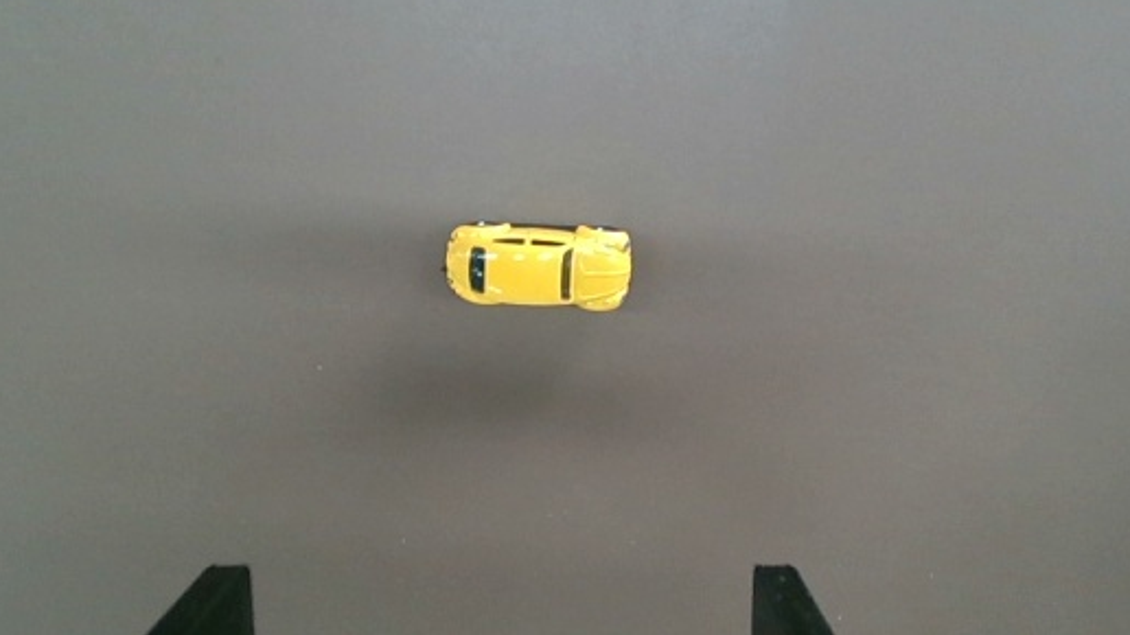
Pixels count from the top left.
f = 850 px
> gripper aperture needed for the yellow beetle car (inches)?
1.7
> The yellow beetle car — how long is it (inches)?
3.9
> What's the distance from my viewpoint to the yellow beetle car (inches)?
17.7
